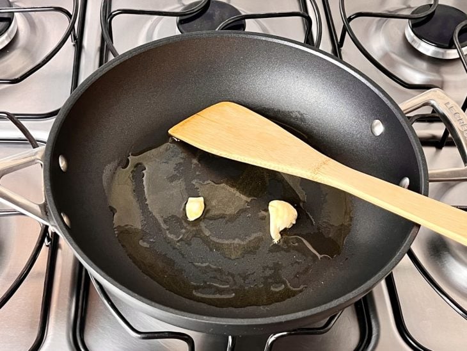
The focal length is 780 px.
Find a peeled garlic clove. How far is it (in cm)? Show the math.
Location: (280, 218)
Opposite edges: (274, 242), (284, 201)
Apparent size = √((284 − 274)² + (242 − 201)²) = 42 px
Physical size ≈ 3.3 cm
Distance = focal length × physical size / apparent size = 780 × 3.3 / 42 = 61.3 cm
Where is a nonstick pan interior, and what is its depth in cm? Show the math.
Location: (265, 91)
Opposite edges: (50, 139), (424, 178)
Apparent size = √((424 − 50)² + (178 − 139)²) = 376 px
Physical size ≈ 30.4 cm
Distance = focal length × physical size / apparent size = 780 × 30.4 / 376 = 63.1 cm
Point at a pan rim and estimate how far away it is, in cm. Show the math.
Location: (210, 319)
Opposite edges: (43, 171), (418, 226)
Apparent size = √((418 − 43)² + (226 − 171)²) = 379 px
Physical size ≈ 24.6 cm
Distance = focal length × physical size / apparent size = 780 × 24.6 / 379 = 50.6 cm
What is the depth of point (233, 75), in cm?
66.6
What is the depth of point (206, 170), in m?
0.641
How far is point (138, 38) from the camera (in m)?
0.710
